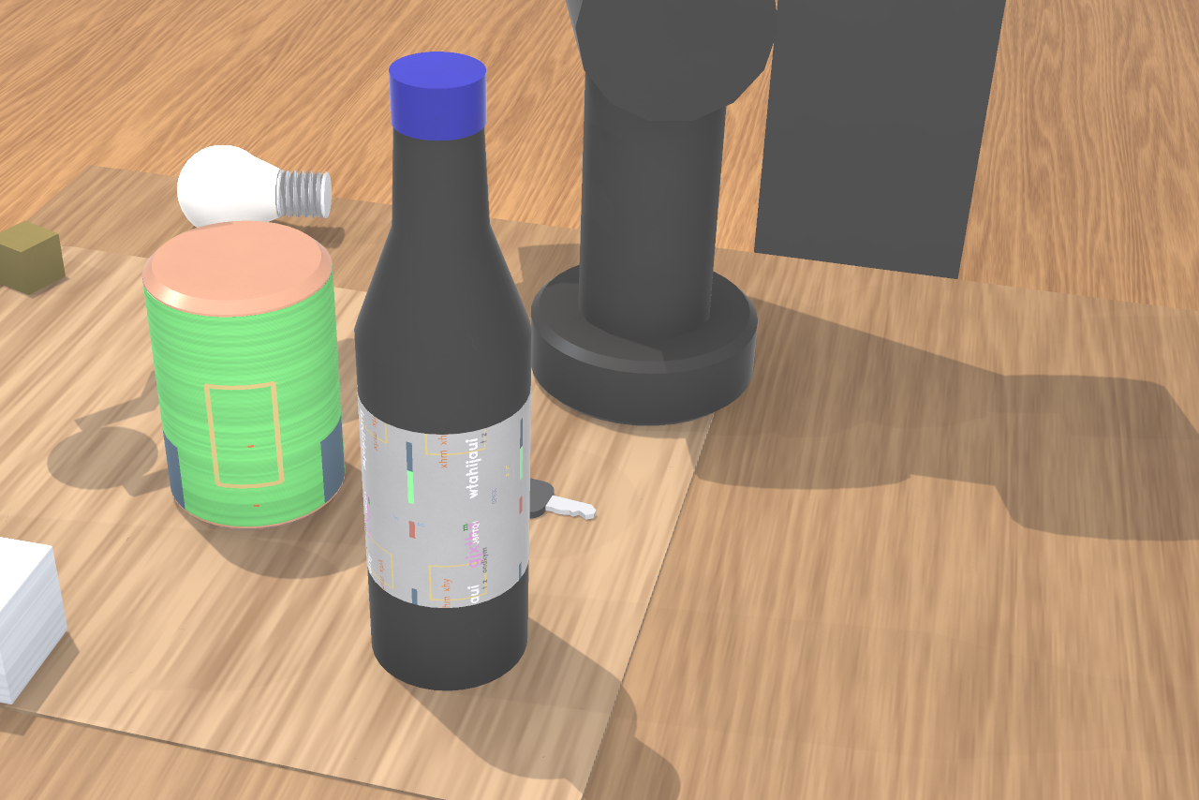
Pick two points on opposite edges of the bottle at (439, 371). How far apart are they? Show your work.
True size ≈ 5.8 cm
Edge pixels: (357, 371), (530, 371)
Size in the image = 530 - 357 = 173 px
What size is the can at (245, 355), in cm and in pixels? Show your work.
True size ≈ 12.7 cm
Edge pixels: (231, 221), (265, 528)
Size in the image = √((265 - 231)² + (528 - 221)²) = 309 px
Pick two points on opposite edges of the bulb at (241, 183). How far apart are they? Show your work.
True size ≈ 8.0 cm
Edge pixels: (177, 188), (330, 177)
Size in the image = √((330 - 177)² + (188 - 177)²) = 153 px
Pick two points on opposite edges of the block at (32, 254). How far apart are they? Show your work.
True size ≈ 3.6 cm
Edge pixels: (32, 224), (32, 292)
Size in the image = 292 - 224 = 68 px
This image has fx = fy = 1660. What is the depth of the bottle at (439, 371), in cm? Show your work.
Distance from the camera = focal length × true size / size in the image = 1660 × 5.8 / 173 = 55.7 cm
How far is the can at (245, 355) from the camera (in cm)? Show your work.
Distance from the camera = focal length × true size / size in the image = 1660 × 12.7 / 309 = 68.2 cm
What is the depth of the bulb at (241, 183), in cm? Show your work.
Distance from the camera = focal length × true size / size in the image = 1660 × 8.0 / 153 = 86.8 cm
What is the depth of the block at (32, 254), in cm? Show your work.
Distance from the camera = focal length × true size / size in the image = 1660 × 3.6 / 68 = 87.9 cm
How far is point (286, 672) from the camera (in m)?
0.620
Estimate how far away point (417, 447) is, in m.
0.555
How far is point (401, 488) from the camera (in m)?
0.567
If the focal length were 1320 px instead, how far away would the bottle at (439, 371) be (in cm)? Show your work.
Distance from the camera = focal length × true size / size in the image = 1320 × 5.8 / 173 = 44.3 cm
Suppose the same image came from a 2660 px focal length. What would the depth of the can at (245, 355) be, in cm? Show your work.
Distance from the camera = focal length × true size / size in the image = 2660 × 12.7 / 309 = 109.3 cm
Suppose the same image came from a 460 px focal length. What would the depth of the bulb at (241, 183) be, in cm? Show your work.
Distance from the camera = focal length × true size / size in the image = 460 × 8.0 / 153 = 24.1 cm
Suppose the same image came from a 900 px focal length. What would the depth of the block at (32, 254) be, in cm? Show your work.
Distance from the camera = focal length × true size / size in the image = 900 × 3.6 / 68 = 47.6 cm
